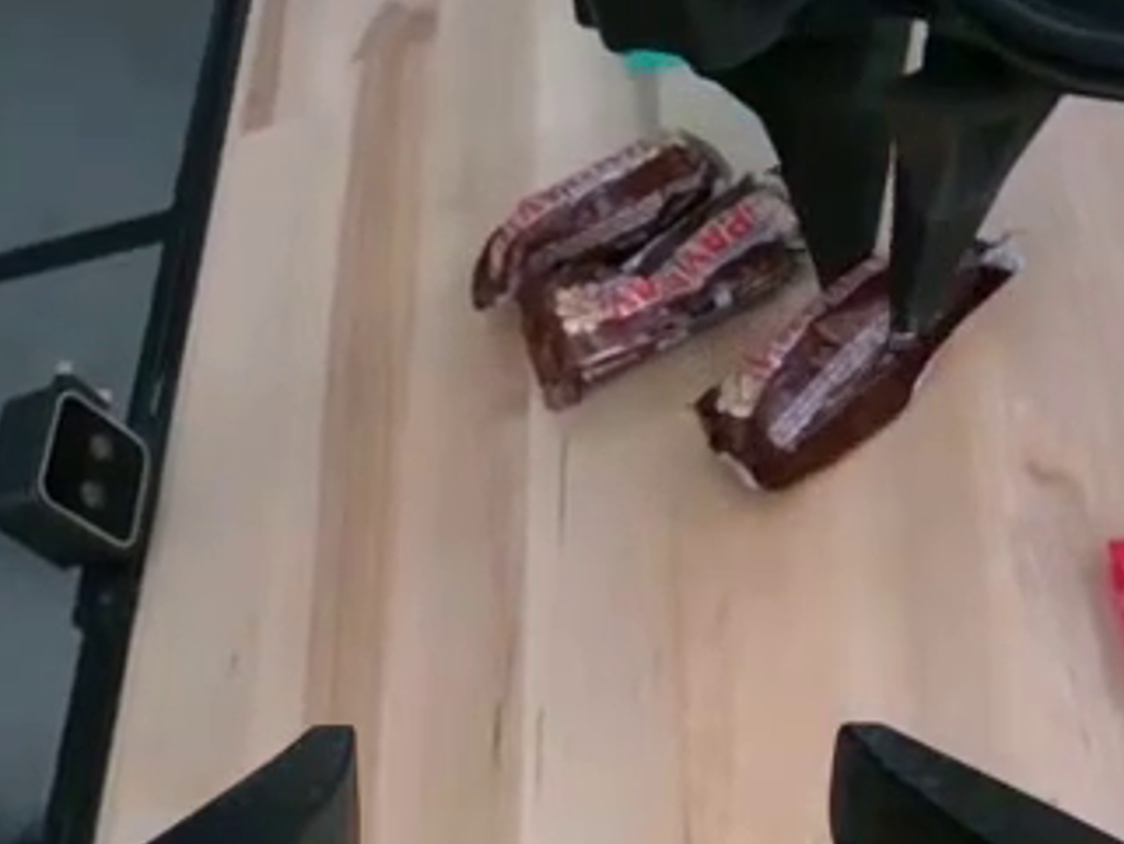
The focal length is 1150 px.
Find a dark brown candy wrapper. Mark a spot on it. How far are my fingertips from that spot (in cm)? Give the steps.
Where the fingertips would meet: at (633, 787), depth ≈ 10.9 cm
Dark brown candy wrapper: at (817, 390), depth ≈ 30.6 cm
Forward = object depth - fingertip depth = 30.6 - 10.9 = 19.7 cm
Right of the fingertips ≈ 6.9 cm
Down from the fingertips ≈ -7.3 cm
Distance = sqrt(forward^2 + right^2 + down^2) = sqrt(19.7^2 + 6.9^2 + (-7.3)^2) = 22.1 cm
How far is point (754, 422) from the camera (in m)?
0.309
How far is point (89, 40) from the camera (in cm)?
230.7
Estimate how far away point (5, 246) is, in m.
2.090
